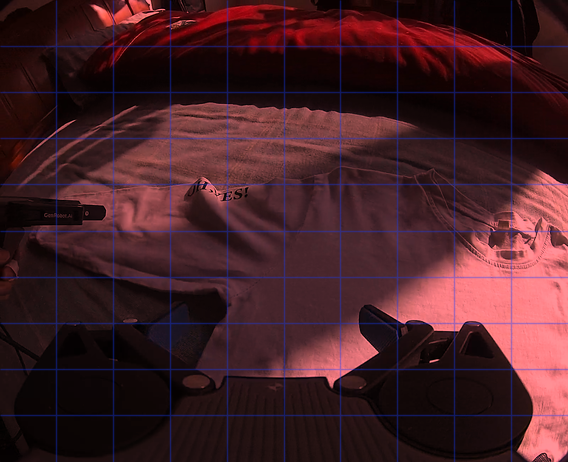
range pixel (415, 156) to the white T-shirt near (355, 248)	17 centimetres
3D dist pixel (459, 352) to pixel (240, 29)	71 centimetres
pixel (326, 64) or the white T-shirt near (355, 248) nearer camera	the white T-shirt near (355, 248)
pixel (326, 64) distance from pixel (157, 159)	33 centimetres
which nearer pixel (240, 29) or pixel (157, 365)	pixel (157, 365)
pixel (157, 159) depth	36 centimetres
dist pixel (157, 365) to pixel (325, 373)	14 centimetres
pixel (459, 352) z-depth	6 centimetres
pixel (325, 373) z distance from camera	17 centimetres
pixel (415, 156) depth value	30 centimetres
